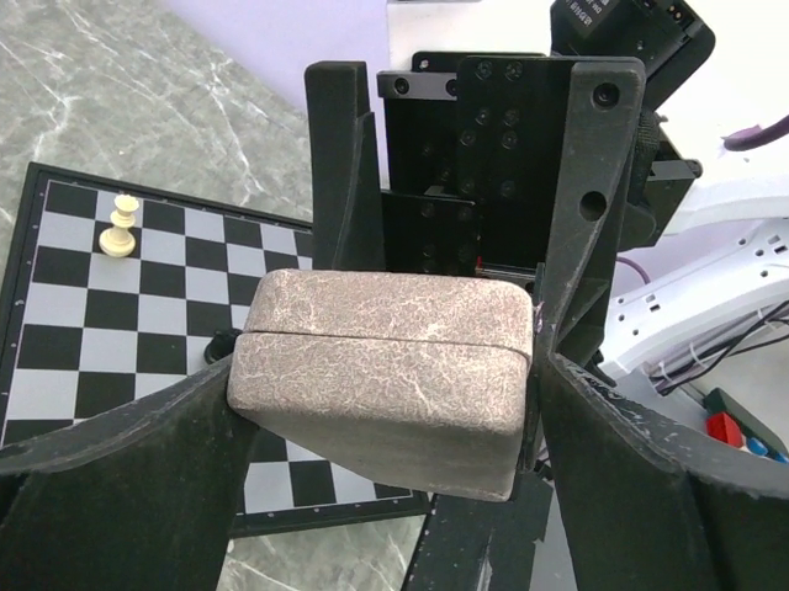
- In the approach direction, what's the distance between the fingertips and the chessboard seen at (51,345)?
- The chessboard seen at (51,345) lies ahead of the gripper tips, along the gripper axis, by 0.122 m.
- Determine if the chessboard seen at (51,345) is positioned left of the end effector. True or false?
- true
